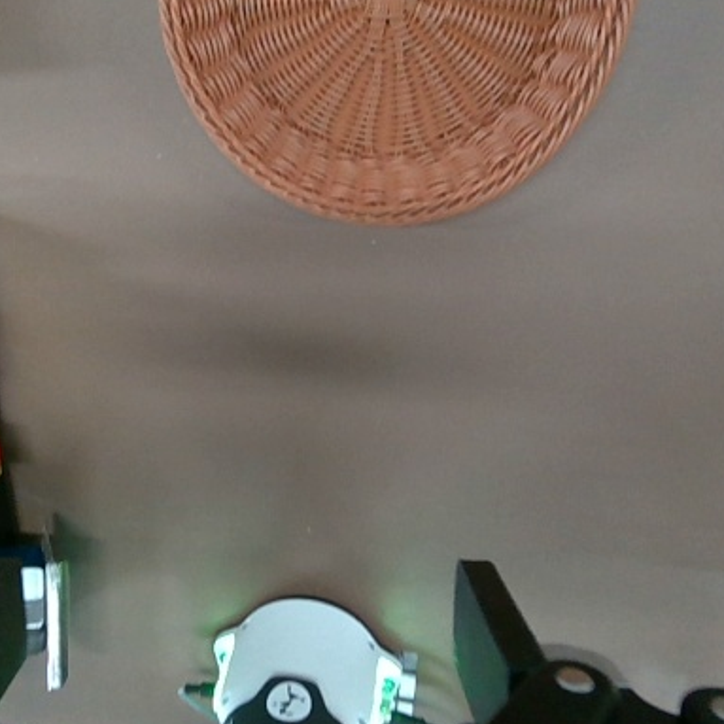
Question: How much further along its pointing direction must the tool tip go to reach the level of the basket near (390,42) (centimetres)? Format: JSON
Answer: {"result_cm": 37.4}

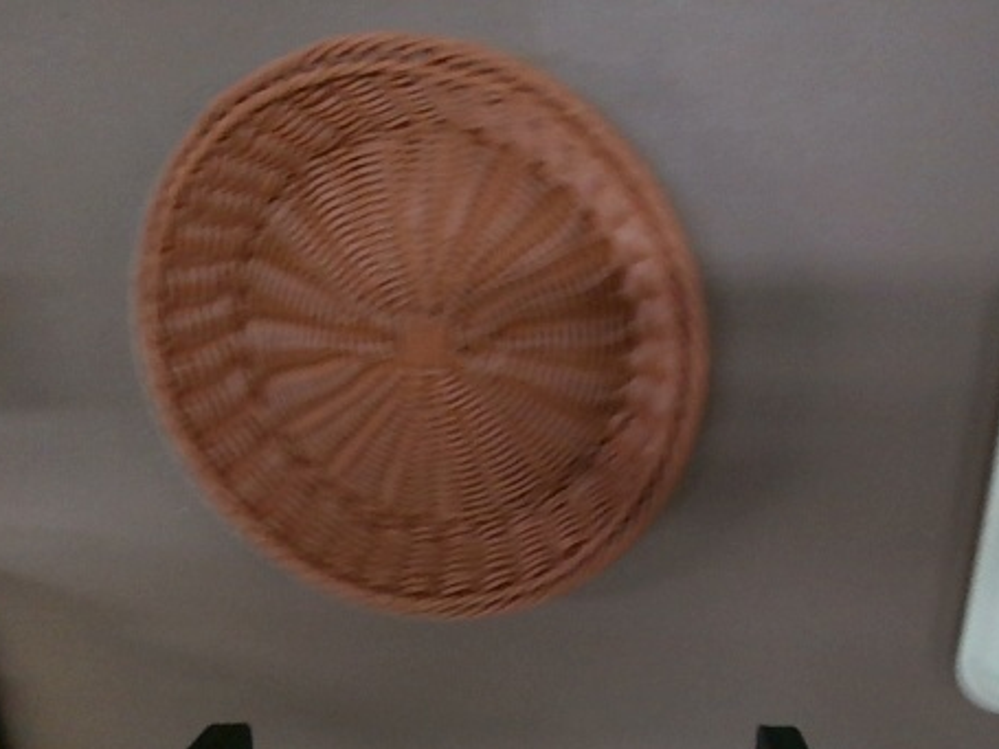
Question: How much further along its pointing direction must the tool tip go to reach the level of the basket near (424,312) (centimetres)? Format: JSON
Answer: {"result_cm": 31.6}

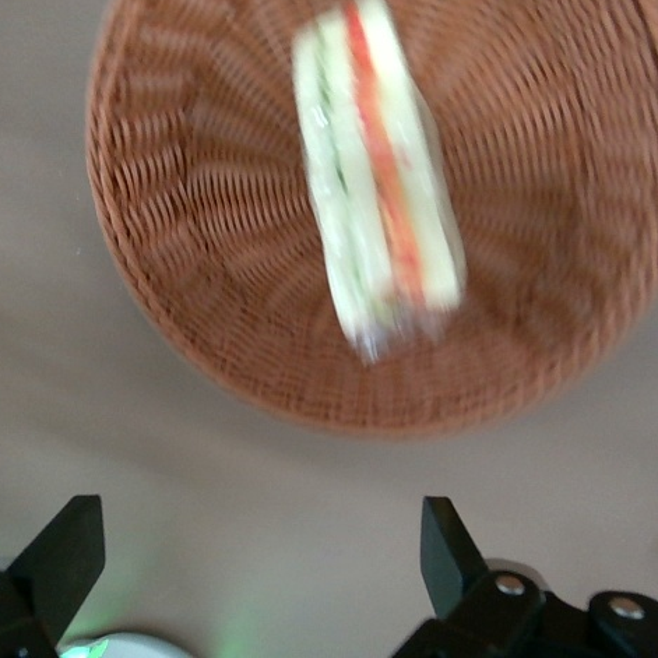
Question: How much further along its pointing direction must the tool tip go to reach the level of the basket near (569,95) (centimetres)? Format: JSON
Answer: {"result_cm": 12.9}

